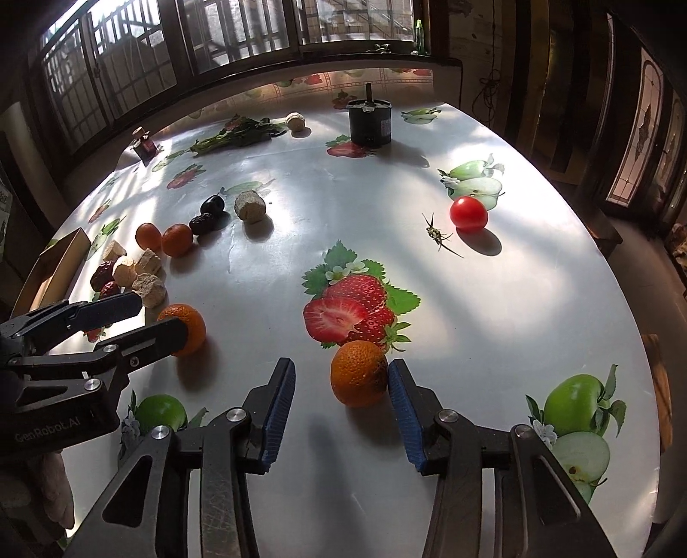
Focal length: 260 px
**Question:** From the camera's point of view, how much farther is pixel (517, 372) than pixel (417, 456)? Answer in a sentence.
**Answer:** Measured from the camera, pixel (517, 372) sits behind pixel (417, 456) by 58 mm.

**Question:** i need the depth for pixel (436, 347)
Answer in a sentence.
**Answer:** From the look of it, pixel (436, 347) is 145 mm from the camera.

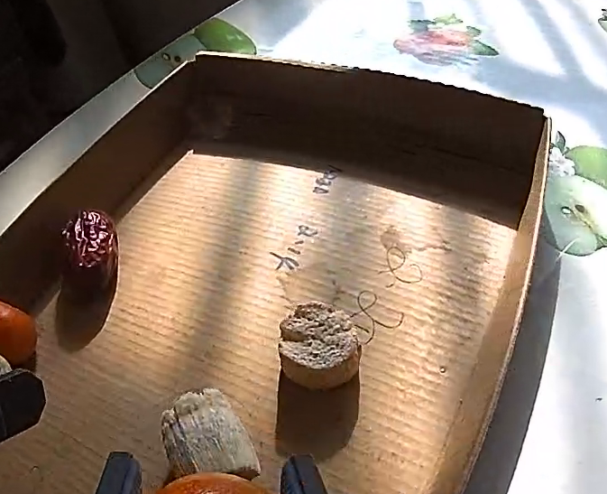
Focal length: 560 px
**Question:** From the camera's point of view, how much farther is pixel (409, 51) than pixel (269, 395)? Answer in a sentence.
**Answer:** Measured from the camera, pixel (409, 51) sits behind pixel (269, 395) by 172 mm.

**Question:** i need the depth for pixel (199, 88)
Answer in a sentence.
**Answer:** From the look of it, pixel (199, 88) is 316 mm from the camera.

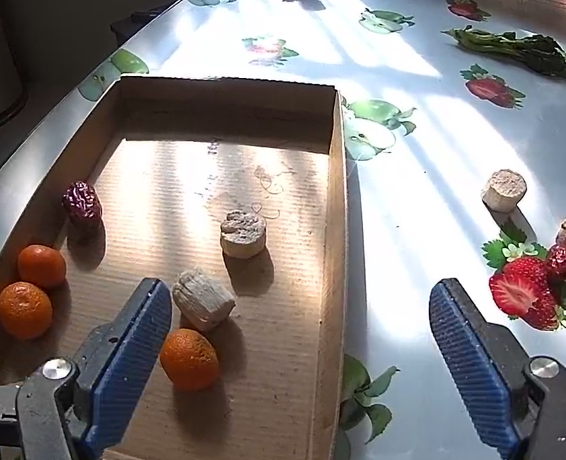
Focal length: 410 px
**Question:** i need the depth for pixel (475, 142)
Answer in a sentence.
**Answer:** From the look of it, pixel (475, 142) is 338 mm from the camera.

